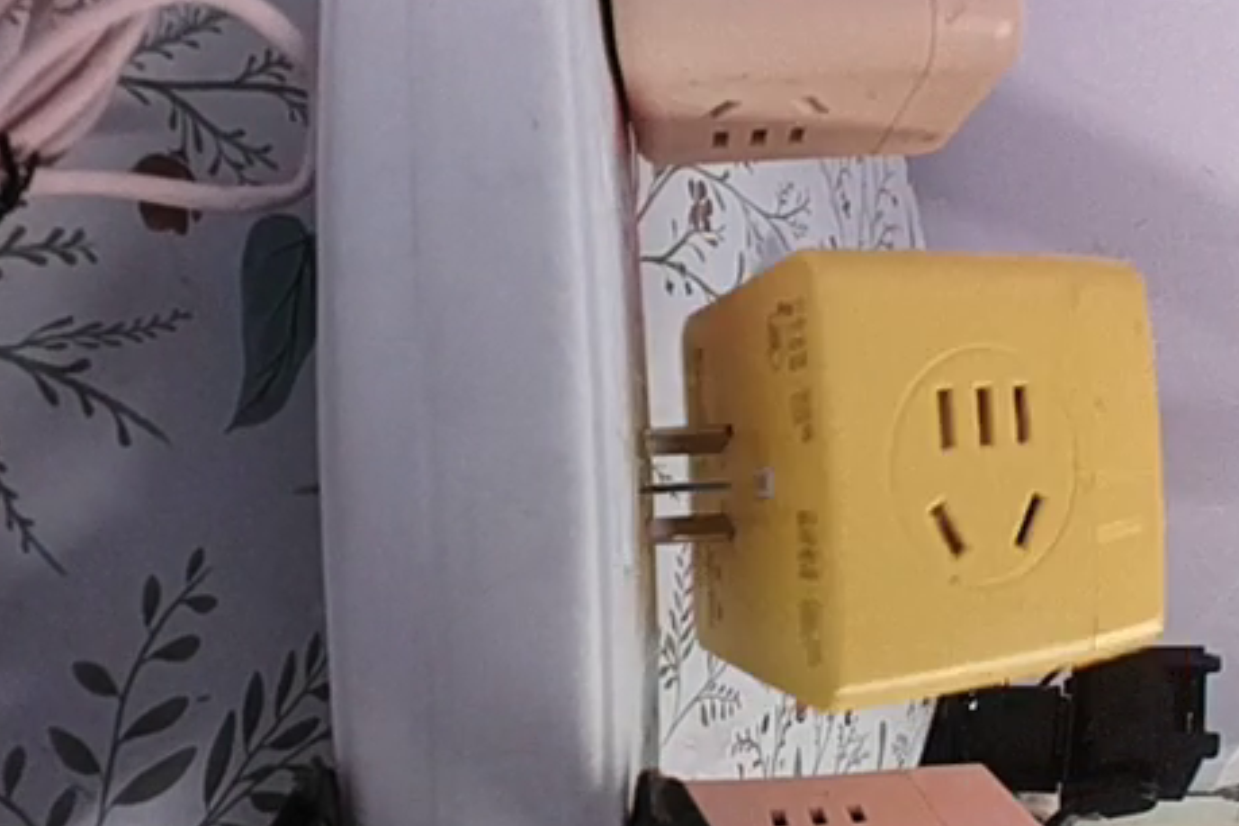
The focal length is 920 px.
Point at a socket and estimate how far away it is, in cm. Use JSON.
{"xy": [468, 263], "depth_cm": 8.8}
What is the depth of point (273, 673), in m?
0.123
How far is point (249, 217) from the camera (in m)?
0.129
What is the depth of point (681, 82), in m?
0.107
